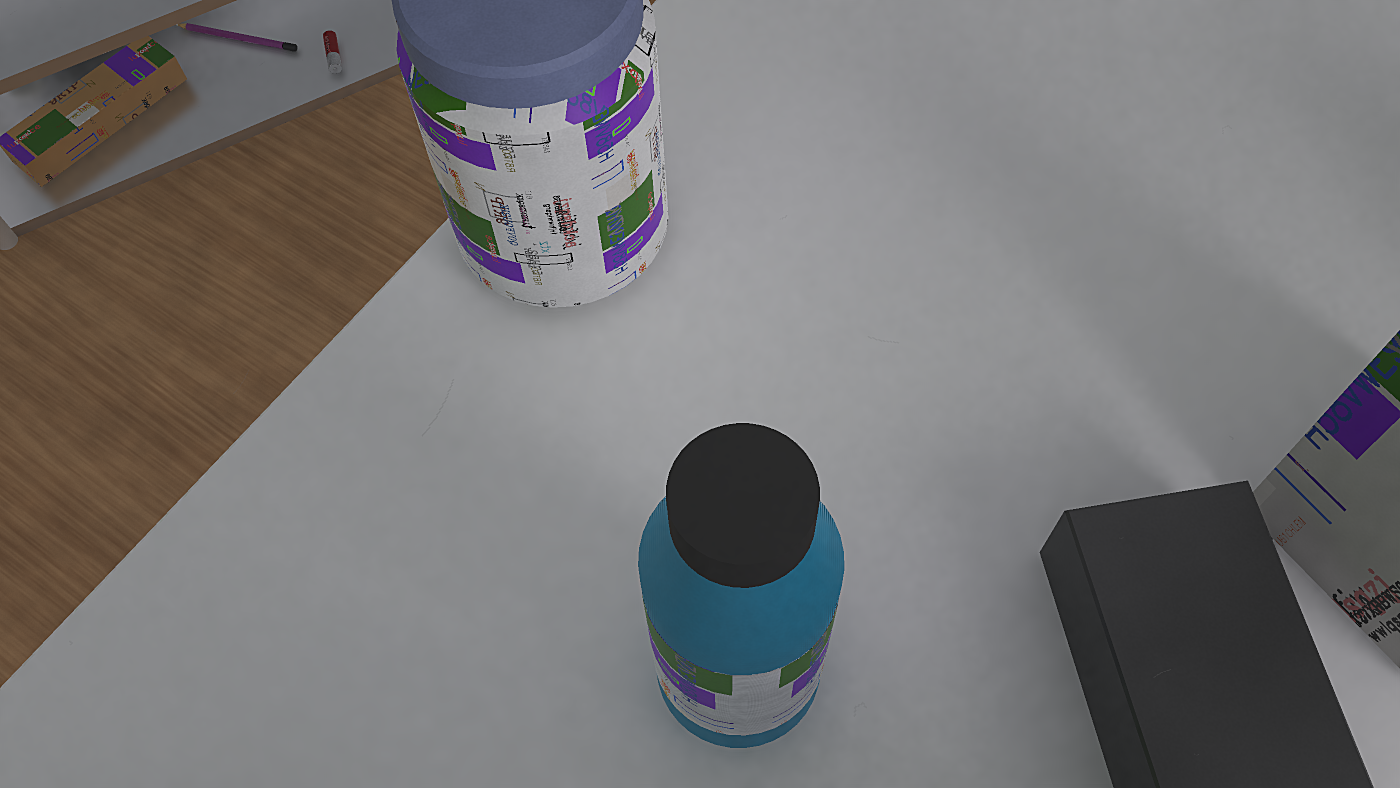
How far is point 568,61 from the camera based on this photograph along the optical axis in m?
0.31

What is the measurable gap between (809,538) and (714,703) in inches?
2.88

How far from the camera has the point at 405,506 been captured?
374 mm

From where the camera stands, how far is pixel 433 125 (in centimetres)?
33.7

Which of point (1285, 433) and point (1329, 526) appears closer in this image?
point (1329, 526)

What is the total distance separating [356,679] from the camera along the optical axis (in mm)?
350

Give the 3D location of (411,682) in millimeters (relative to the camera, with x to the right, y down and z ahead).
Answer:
(-80, 80, 349)

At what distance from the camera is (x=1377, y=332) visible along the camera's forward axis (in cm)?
39.6

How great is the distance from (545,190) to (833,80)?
0.15m

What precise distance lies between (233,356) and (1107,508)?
1.03 meters

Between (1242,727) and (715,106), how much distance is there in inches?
10.29

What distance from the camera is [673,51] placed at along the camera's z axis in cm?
45.7

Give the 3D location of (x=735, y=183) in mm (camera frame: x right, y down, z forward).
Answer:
(12, -72, 428)

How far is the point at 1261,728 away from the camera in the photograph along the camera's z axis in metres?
0.31

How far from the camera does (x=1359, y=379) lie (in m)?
0.30

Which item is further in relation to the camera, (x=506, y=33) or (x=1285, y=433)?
(x=1285, y=433)

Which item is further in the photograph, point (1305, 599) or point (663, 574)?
point (1305, 599)

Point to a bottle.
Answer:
(740, 585)
